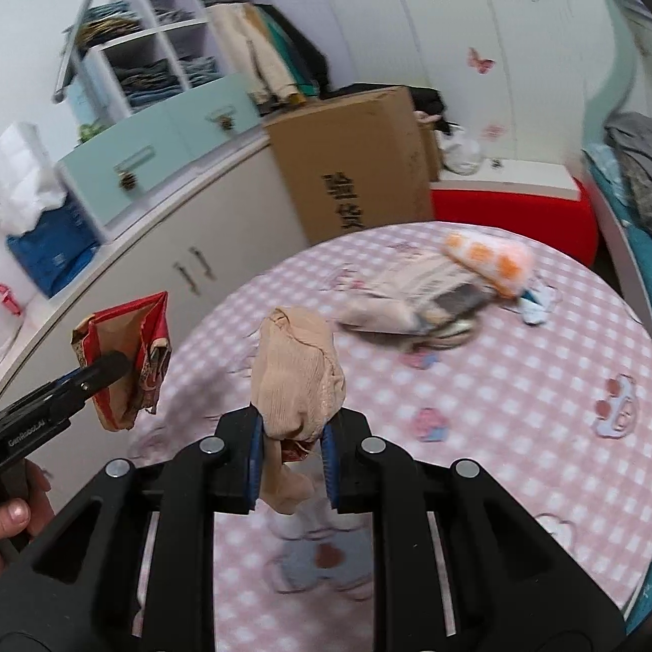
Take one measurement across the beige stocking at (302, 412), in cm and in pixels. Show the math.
Physical size ≈ 2.6 cm
Edges: (258, 411), (336, 413)
Size in the image = √((336 − 258)² + (413 − 411)²) = 78 px
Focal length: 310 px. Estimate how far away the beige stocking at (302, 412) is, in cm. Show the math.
Depth = focal length × physical size / size in the image = 310 × 2.6 / 78 = 10.3 cm
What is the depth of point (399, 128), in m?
0.789
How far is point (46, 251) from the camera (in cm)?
62.5
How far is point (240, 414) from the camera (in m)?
0.098
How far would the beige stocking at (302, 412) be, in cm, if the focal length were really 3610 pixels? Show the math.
Depth = focal length × physical size / size in the image = 3610 × 2.6 / 78 = 120.3 cm
